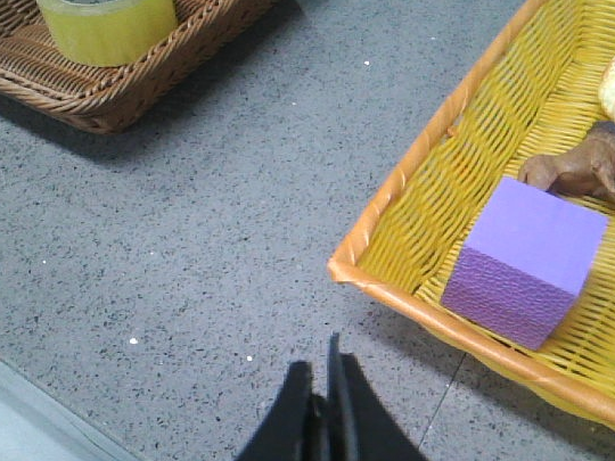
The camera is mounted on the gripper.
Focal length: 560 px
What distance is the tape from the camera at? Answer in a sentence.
I'd estimate 46.0 cm.
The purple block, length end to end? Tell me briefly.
Probably 8.1 cm.
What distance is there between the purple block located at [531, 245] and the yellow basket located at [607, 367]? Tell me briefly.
About 8.9 cm apart.
